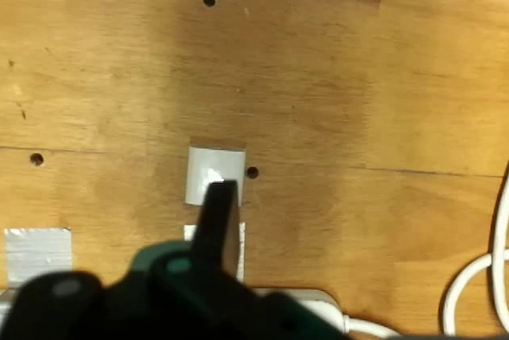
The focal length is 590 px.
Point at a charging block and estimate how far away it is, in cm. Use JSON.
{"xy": [213, 163], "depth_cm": 42.9}
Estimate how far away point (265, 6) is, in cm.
43.5
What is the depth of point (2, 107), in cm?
42.6
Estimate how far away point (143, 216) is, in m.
0.453
